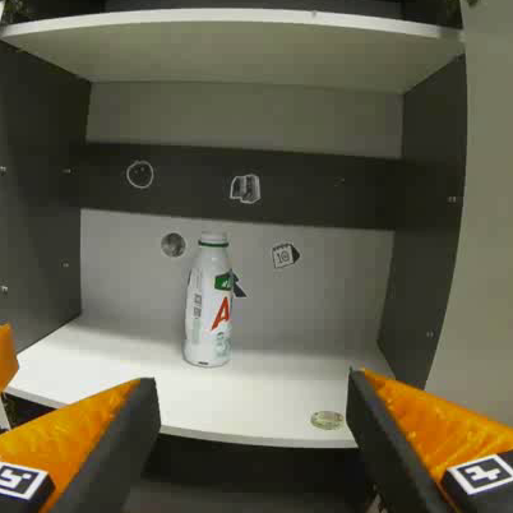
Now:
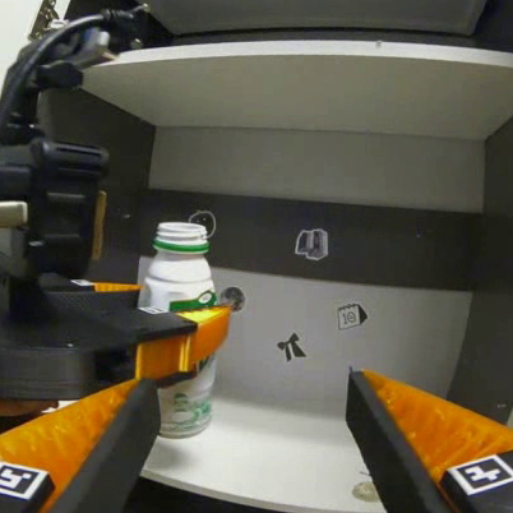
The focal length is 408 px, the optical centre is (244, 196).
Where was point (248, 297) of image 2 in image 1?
[187, 242]
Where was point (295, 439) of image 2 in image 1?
[250, 375]
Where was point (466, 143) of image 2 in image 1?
[386, 96]
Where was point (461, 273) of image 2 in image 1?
[383, 214]
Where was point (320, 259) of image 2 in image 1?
[253, 203]
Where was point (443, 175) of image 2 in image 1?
[364, 124]
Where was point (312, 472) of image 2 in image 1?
[270, 406]
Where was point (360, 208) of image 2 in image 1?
[288, 157]
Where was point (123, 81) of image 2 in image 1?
[65, 42]
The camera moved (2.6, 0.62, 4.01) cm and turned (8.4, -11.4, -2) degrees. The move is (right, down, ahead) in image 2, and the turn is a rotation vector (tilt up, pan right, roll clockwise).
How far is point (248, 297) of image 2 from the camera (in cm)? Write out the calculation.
In image 1: (187, 242)
Lens distortion: too large to triangulate
Depth by eye ≈ 56.1 cm
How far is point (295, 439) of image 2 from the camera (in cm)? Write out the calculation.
In image 1: (250, 375)
Lens distortion: too large to triangulate
Depth by eye ≈ 40.7 cm
